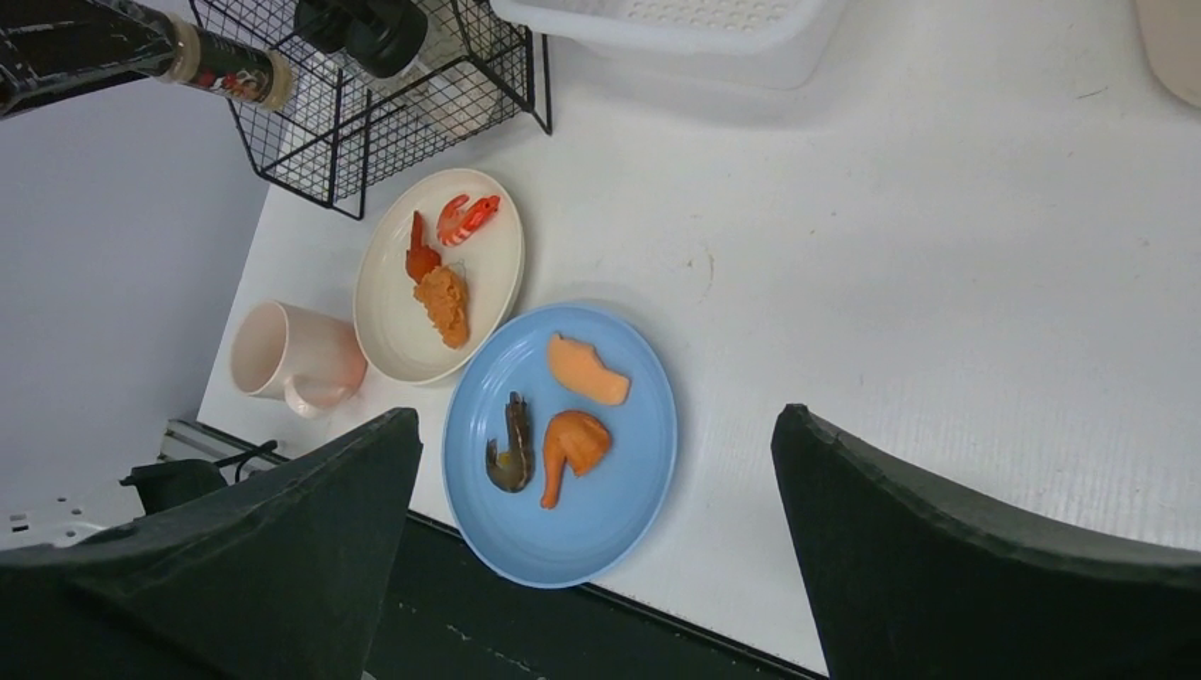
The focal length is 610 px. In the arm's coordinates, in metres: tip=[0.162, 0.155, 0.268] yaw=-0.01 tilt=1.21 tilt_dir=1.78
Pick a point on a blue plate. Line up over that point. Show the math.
Blue plate: at (548, 548)
Where the gripper would land: (818, 475)
Error right in the picture ≈ -0.189 m
Error up in the picture ≈ -0.045 m
Picture right, in the arm's axes = (cos(yaw), sin(yaw)) = (cos(-0.01), sin(-0.01)) = (1.000, -0.010)
Picture up, in the arm's axes = (-sin(yaw), cos(yaw)) = (0.010, 1.000)
Move = error right × picture right + error up × picture up = -0.189 × (1.000, -0.010) + (-0.045) × (0.010, 1.000) = (-0.189, -0.043) m
Target = tip + move = (0.162, 0.155) + (-0.189, -0.043) = (-0.027, 0.112) m
Distance to move = √((-0.189)² + (-0.043)²) = 0.194 m
Lined up before the move (within 0.02 m)? 0.194 ≥ 0.02, so no
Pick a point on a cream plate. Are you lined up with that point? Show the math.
Cream plate: at (402, 346)
Where the gripper would land: (818, 475)
Error right in the picture ≈ -0.354 m
Error up in the picture ≈ 0.129 m
Picture right, in the arm's axes = (cos(yaw), sin(yaw)) = (cos(-0.01), sin(-0.01)) = (1.000, -0.010)
Picture up, in the arm's axes = (-sin(yaw), cos(yaw)) = (0.010, 1.000)
Move = error right × picture right + error up × picture up = -0.354 × (1.000, -0.010) + 0.129 × (0.010, 1.000) = (-0.353, 0.133) m
Target = tip + move = (0.162, 0.155) + (-0.353, 0.133) = (-0.191, 0.288) m
Distance to move = √((-0.353)² + 0.133²) = 0.377 m
Lined up (within 0.02 m)? 0.377 ≥ 0.02, so no
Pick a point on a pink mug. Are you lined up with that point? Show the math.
Pink mug: at (298, 361)
Where the gripper would land: (818, 475)
Error right in the picture ≈ -0.401 m
Error up in the picture ≈ 0.105 m
Picture right, in the arm's axes = (cos(yaw), sin(yaw)) = (cos(-0.01), sin(-0.01)) = (1.000, -0.010)
Picture up, in the arm's axes = (-sin(yaw), cos(yaw)) = (0.010, 1.000)
Move = error right × picture right + error up × picture up = -0.401 × (1.000, -0.010) + 0.105 × (0.010, 1.000) = (-0.400, 0.109) m
Target = tip + move = (0.162, 0.155) + (-0.400, 0.109) = (-0.238, 0.264) m
Distance to move = √((-0.400)² + 0.109²) = 0.415 m
Lined up (within 0.02 m)? 0.415 ≥ 0.02, so no
